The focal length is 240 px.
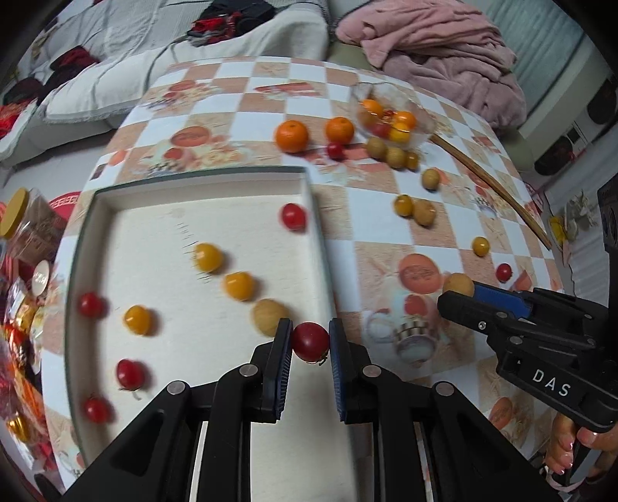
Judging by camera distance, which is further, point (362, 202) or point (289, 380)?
point (362, 202)

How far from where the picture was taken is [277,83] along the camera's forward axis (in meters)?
0.309

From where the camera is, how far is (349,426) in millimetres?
126

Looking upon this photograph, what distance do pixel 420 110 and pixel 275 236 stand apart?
0.293 metres

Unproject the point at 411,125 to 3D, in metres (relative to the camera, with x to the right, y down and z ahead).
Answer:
(0.143, -0.196, 0.276)

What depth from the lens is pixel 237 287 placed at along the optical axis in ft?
0.520

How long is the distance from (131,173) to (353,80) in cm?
40.1

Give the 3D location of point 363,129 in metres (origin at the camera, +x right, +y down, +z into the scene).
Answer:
(0.066, -0.171, 0.264)

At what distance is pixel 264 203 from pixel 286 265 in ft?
0.212

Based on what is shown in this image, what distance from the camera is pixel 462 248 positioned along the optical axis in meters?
0.240

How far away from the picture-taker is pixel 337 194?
0.233 metres

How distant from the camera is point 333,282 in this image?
0.196m

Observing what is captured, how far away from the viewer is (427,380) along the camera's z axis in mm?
176

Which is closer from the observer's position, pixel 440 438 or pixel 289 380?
pixel 440 438

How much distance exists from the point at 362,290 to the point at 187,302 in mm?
143

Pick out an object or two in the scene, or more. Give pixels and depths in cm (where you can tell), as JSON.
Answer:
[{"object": "pink blanket", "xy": [437, 43]}, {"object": "bamboo stick", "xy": [498, 189], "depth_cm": 29.9}, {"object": "red cherry tomato", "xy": [310, 342], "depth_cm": 11.2}, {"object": "longan", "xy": [458, 285], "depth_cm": 14.0}, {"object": "white tray", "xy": [162, 201], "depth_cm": 19.0}, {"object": "glass bowl", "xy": [419, 116]}]

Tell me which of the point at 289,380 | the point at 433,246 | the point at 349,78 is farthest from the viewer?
the point at 349,78

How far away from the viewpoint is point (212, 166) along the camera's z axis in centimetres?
22.3
